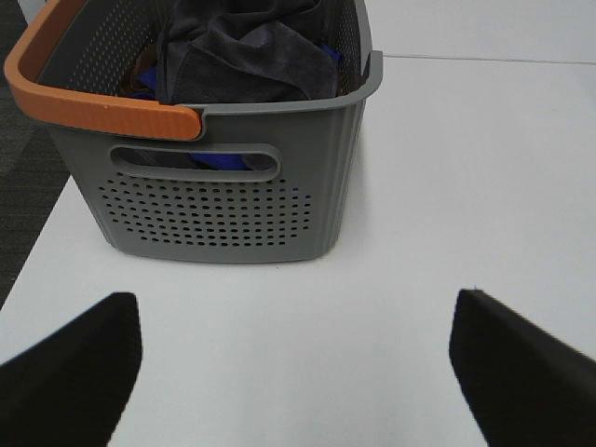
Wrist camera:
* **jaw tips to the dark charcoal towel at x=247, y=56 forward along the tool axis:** 16.9 inches
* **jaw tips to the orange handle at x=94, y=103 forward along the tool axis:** 7.4 inches
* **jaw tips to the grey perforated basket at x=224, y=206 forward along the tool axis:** 9.4 inches
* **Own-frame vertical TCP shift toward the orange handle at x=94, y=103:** Up
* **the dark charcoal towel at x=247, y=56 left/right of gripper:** Left
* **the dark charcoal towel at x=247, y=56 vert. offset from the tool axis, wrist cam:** Up by 1.7 inches
